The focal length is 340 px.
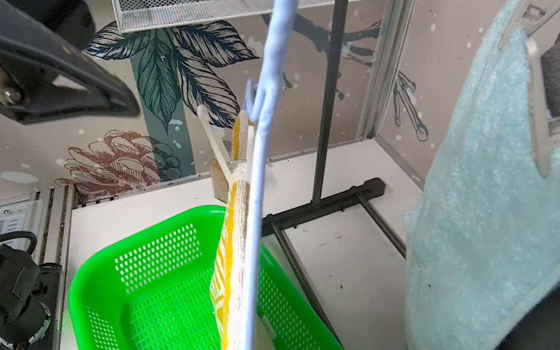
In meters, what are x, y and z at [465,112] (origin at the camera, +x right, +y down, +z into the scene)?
(0.190, -0.058, 0.382)

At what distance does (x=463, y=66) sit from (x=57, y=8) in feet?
2.180

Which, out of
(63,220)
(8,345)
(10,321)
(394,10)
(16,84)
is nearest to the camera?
(16,84)

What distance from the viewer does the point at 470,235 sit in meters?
0.300

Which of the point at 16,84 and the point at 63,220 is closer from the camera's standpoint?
the point at 16,84

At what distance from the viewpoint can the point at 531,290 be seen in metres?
0.194

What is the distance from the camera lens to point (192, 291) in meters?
0.528

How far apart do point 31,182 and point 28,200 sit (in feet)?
0.124

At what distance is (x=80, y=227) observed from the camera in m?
0.621

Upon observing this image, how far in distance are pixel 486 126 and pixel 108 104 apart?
276 millimetres

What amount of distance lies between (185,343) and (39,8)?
43.3 centimetres

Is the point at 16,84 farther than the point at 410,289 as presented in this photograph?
No

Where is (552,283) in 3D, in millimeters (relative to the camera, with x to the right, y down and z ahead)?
(135, 52, 182)

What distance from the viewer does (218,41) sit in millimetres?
661

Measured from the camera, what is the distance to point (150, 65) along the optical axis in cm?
63.3

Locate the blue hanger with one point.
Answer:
(271, 80)

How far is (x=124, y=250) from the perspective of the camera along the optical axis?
0.475 m

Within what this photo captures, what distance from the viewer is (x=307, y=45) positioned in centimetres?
73.6
